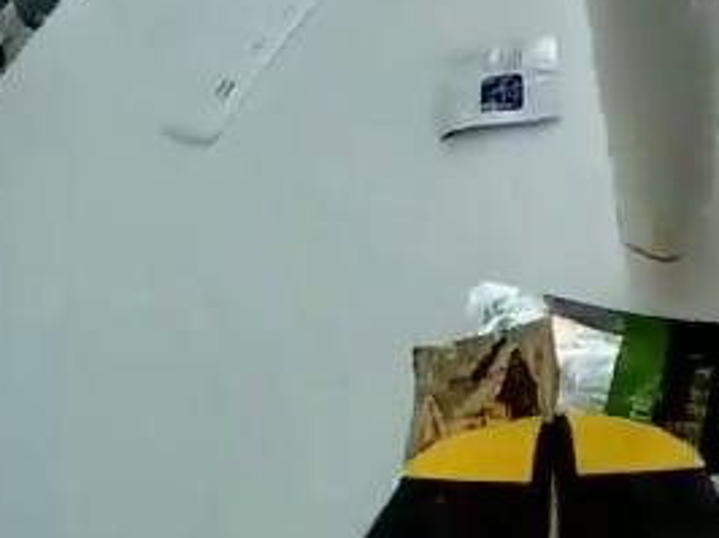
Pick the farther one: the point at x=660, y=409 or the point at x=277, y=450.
The point at x=277, y=450 is the farther one.

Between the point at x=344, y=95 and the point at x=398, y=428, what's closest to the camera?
the point at x=398, y=428

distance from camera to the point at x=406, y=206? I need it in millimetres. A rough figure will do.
270 mm from the camera.

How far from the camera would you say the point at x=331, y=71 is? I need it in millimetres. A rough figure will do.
Close to 342 mm.

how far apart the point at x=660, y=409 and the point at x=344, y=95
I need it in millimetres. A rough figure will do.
Estimated: 242 mm.

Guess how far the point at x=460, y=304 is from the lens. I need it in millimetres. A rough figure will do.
The point at x=460, y=304 sits about 235 mm away.

